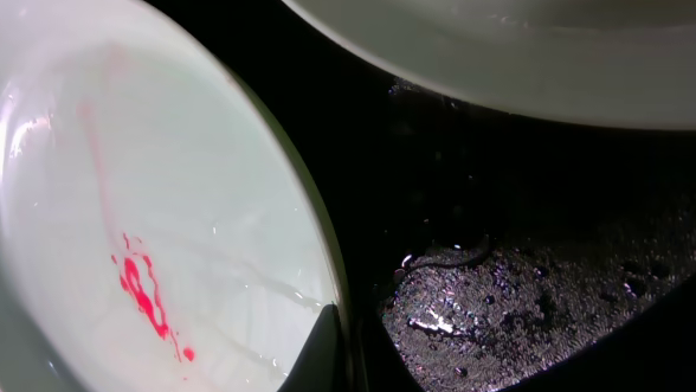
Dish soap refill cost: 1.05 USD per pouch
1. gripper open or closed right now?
Closed or nearly closed
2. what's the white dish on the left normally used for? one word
Eating
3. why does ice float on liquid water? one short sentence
Ice is less dense than liquid water, so it floats.
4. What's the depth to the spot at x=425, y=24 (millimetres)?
~78 millimeters
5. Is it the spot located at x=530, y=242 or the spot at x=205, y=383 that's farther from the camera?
the spot at x=205, y=383
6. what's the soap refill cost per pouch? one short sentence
The soap refill costs 1.05 USD per pouch.
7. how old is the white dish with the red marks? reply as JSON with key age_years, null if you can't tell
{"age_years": null}
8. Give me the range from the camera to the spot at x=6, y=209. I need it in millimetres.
~151 millimeters
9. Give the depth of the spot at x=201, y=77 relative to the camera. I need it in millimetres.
~99 millimeters
